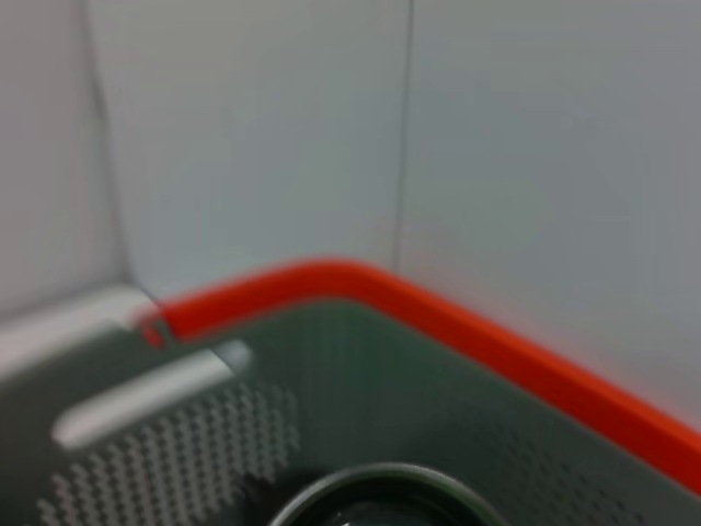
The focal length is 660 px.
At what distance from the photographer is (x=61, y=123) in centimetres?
64.4

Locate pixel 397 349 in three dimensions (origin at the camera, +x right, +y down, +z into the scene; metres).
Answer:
(0.025, 0.052, 0.411)

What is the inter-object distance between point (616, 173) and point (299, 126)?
228 mm

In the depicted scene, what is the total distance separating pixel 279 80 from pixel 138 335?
0.658ft

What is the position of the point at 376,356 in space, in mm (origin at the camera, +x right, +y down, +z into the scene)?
(12, 58, 424)

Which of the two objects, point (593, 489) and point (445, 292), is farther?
point (445, 292)

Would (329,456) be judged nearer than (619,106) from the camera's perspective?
No

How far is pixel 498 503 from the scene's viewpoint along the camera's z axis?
39.2 cm

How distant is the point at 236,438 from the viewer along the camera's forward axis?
428 mm

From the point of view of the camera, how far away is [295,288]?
416 mm

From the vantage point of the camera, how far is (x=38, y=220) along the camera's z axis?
2.193 ft

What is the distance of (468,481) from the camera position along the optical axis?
406 millimetres

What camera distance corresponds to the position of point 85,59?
0.63 metres

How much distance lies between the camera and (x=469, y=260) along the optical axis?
14.94 inches

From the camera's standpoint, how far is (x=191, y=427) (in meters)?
0.40

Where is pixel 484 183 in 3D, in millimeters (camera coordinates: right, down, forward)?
(68, -44, 354)

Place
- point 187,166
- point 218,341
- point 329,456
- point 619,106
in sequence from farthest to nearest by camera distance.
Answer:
1. point 187,166
2. point 329,456
3. point 218,341
4. point 619,106

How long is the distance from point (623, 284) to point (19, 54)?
1.799ft

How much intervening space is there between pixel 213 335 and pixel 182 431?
61mm

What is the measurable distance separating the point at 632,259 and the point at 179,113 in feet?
1.31

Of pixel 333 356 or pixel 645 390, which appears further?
pixel 333 356

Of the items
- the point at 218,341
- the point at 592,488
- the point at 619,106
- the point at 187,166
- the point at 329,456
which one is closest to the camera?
the point at 619,106

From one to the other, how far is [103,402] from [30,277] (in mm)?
393
